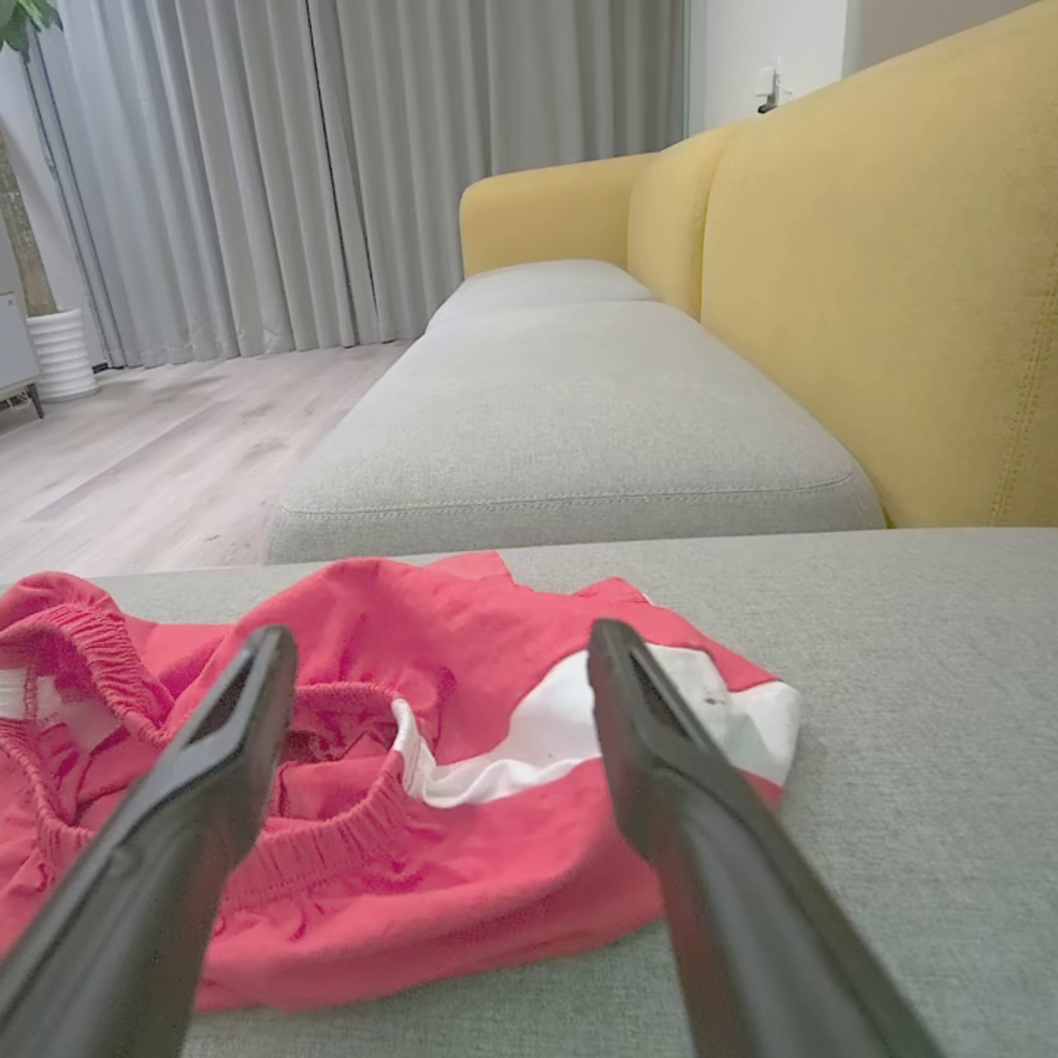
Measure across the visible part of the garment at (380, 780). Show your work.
Physical span ≈ 13.2 cm
Edge pixels: (371, 561), (389, 992)
Apparent span = √((389 − 371)² + (992 − 561)²) = 431 px
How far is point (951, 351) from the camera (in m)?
0.543
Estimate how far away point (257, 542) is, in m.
1.477
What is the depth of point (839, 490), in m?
0.608
